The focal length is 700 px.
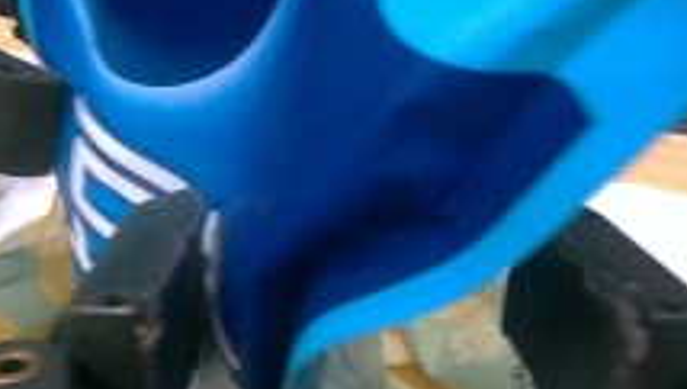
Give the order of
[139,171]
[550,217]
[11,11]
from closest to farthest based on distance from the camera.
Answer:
[550,217], [139,171], [11,11]

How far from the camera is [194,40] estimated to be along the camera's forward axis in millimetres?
103

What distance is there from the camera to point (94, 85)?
0.124 metres

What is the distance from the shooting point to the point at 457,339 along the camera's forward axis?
0.249 meters

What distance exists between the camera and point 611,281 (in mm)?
79

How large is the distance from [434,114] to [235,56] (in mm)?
43

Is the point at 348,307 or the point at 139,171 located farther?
the point at 139,171

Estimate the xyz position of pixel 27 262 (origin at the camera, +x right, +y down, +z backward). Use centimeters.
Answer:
(-10.7, 2.3, -22.8)

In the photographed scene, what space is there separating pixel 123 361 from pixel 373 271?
26 mm

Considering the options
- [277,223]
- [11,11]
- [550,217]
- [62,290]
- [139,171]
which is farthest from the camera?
[62,290]

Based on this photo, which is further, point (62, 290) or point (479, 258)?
point (62, 290)

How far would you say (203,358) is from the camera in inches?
3.29

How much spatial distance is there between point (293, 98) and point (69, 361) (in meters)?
0.039

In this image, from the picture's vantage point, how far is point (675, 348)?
73 mm

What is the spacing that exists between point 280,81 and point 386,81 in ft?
0.080

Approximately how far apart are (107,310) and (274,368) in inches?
0.76

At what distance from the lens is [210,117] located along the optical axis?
103 mm

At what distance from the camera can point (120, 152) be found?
0.398 ft

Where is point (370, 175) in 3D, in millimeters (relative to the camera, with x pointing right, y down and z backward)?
(2, -2, -68)

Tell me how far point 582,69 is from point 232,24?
0.055 meters

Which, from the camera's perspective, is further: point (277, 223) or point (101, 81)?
point (101, 81)

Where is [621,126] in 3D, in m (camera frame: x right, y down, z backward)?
(0.020, -0.005, -0.054)

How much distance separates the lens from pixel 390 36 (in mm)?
68
